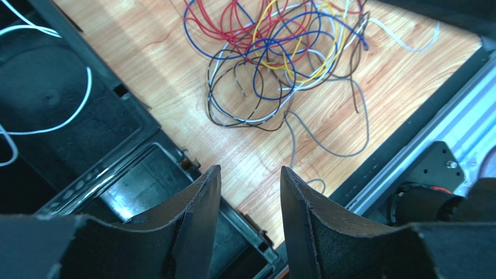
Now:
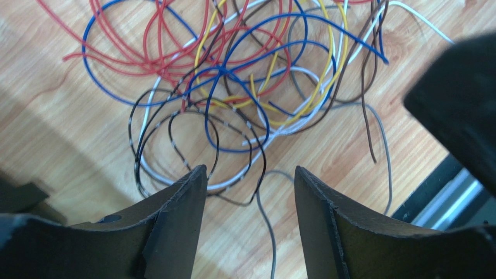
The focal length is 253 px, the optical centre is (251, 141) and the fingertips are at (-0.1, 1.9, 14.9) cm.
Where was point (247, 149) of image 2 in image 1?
[277, 97]
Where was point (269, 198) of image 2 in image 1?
[288, 134]
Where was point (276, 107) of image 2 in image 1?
[298, 73]
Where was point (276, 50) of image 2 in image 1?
[301, 36]
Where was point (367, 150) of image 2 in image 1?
[352, 111]
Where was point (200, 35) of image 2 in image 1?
[256, 21]
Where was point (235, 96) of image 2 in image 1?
[272, 62]
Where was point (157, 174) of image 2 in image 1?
[218, 107]
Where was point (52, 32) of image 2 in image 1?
[164, 6]
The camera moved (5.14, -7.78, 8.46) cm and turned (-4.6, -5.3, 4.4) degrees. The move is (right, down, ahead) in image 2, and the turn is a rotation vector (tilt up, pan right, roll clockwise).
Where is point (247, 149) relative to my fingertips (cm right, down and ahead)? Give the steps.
In image 1: (277, 97)
Lens distortion: small
With the camera's turn undone = (277, 97) rotated by (4.6, 5.3, -4.4) degrees = (297, 72)
Parallax in y = 72 − 149 = -77 px
Pixels from centre = 72 − 141 = -69 px
Depth = (focal length × move down − pixels from centre × move ahead) / parallax = (253 × (-7.78) − (-69) × 8.46) / (-77) = (-1968.34 − (-583.74)) / (-77) = -1384.6 / (-77) = 18.0 cm
Right of the camera = (x − centre x) × depth / focal length = (247 − 251) × 18.0 / 253 = -0.3 cm
Down from the camera = (y − centre y) × depth / focal length = (149 − 141) × 18.0 / 253 = 0.6 cm
From the fingertips = (right, down, depth) − fingertips = (-0.3, 0.6, 18.0) − (-0.1, 1.9, 14.9) = (-0.2, -1.3, 3.1) cm
Between the fingers? no
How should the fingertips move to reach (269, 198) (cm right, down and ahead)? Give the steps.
In image 1: (288, 134)
Lens distortion: small
With the camera's turn undone = (288, 134) rotated by (4.6, 5.3, -4.4) degrees = (311, 109)
Parallax in y = 109 − 198 = -89 px
Pixels from centre = 109 − 141 = -32 px
Depth = (focal length × move down − pixels from centre × move ahead) / parallax = (253 × (-7.78) − (-32) × 8.46) / (-89) = (-1968.34 − (-270.72)) / (-89) = -1697.62 / (-89) = 19.1 cm
Right of the camera = (x − centre x) × depth / focal length = (269 − 251) × 19.1 / 253 = 1.4 cm
Down from the camera = (y − centre y) × depth / focal length = (198 − 141) × 19.1 / 253 = 4.3 cm
From the fingertips = (right, down, depth) − fingertips = (1.4, 4.3, 19.1) − (-0.1, 1.9, 14.9) = (1.5, 2.4, 4.2) cm
Between the fingers? no
